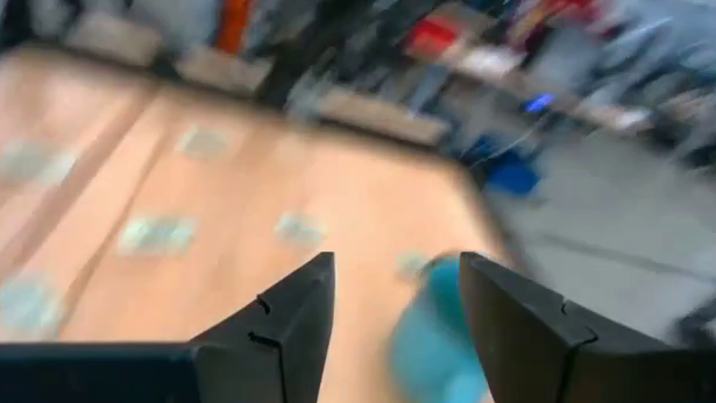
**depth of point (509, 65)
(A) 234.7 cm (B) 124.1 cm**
(A) 234.7 cm

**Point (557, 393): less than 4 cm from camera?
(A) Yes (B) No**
(B) No

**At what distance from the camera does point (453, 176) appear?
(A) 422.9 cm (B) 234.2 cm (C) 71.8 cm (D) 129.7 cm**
(C) 71.8 cm

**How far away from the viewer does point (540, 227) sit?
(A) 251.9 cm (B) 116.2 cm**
(A) 251.9 cm

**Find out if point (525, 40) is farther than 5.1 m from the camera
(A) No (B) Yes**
(A) No

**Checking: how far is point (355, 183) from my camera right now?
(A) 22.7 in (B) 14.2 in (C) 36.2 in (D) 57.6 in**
(A) 22.7 in

